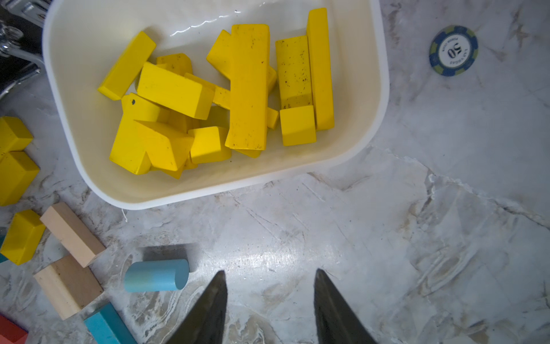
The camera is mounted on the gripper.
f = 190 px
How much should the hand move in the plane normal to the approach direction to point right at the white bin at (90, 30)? In the gripper's own frame, pointing the fingers straight at the white bin at (90, 30) calls for a shift of 15.2 centimeters left and 11.4 centimeters up.
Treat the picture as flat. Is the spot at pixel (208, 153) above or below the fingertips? In the picture, the spot at pixel (208, 153) is above the fingertips.
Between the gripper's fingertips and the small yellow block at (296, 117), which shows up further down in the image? The gripper's fingertips are further down in the image.
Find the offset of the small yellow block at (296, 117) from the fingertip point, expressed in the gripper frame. To get to the small yellow block at (296, 117): 2.1 centimeters right, 5.2 centimeters up and 10.7 centimeters forward.
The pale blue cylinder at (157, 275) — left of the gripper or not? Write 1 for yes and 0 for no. 1
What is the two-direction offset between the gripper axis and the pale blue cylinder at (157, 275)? In the gripper's own frame, pointing the fingers straight at the pale blue cylinder at (157, 275) calls for a shift of 12.3 centimeters left and 9.8 centimeters down.
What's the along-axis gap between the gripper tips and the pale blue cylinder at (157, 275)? Around 7.5 centimeters to go.
